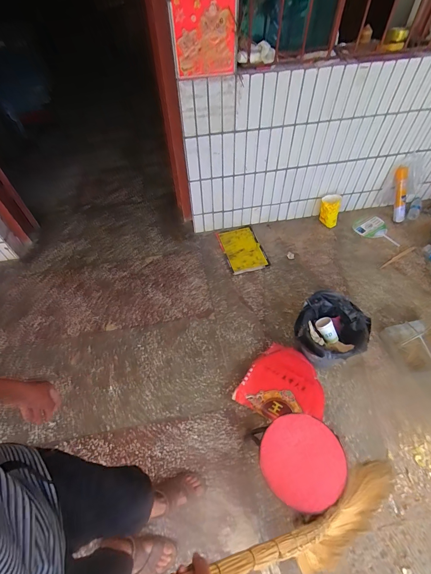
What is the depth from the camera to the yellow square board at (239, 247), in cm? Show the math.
Edges: (232, 230), (252, 271)
True span across the line of sight ~ 30.2 cm
Apparent span = sqrt((252 - 232)**2 + (271 - 230)**2) = 46 px
Focal length ~ 290 px
Distance = focal length * true span / apparent span = 290 * 30.2 / 46 = 190.4 cm
